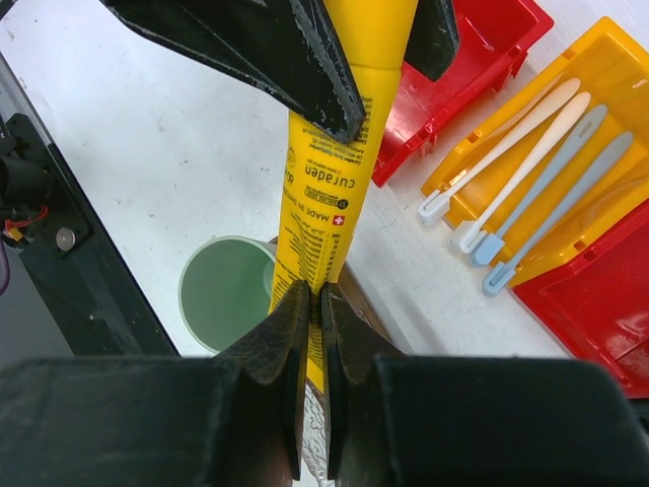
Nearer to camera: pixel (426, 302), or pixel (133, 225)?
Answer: pixel (426, 302)
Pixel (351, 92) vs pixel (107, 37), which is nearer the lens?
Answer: pixel (351, 92)
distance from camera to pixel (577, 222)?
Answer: 31.7 cm
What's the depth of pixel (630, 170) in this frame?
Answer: 33.8 cm
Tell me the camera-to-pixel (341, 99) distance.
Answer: 10.0 cm
